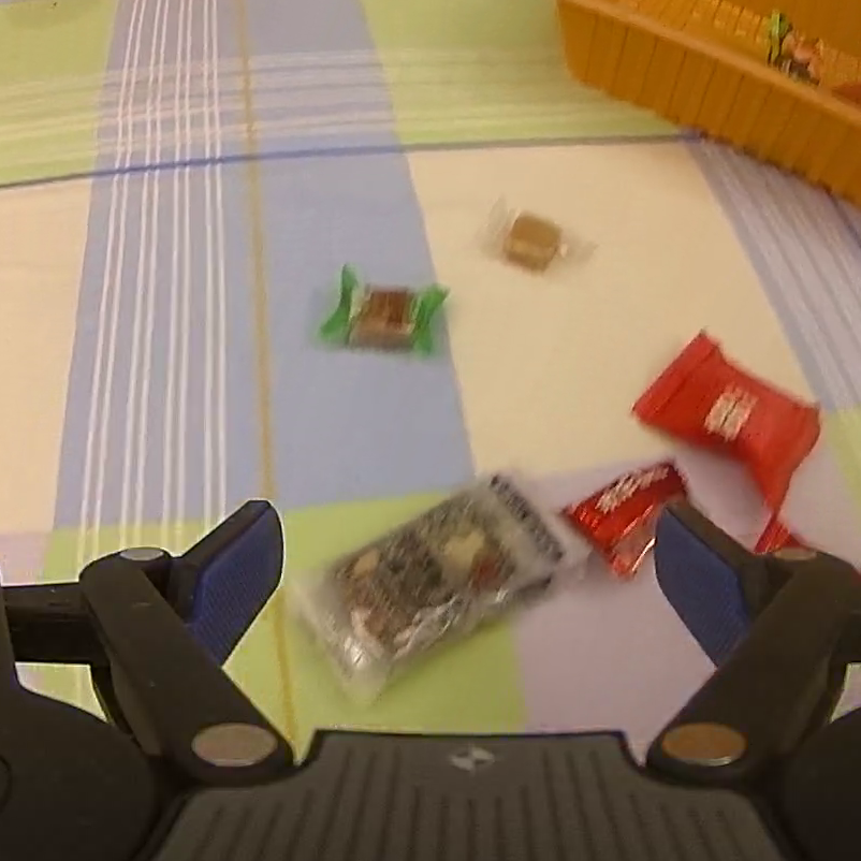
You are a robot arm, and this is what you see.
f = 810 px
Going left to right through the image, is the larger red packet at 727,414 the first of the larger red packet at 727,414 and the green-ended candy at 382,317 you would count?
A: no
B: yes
A
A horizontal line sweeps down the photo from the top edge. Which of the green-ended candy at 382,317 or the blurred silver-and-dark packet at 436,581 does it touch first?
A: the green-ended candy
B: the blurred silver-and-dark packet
A
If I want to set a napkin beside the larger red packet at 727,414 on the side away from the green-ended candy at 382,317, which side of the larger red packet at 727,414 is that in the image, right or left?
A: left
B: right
B
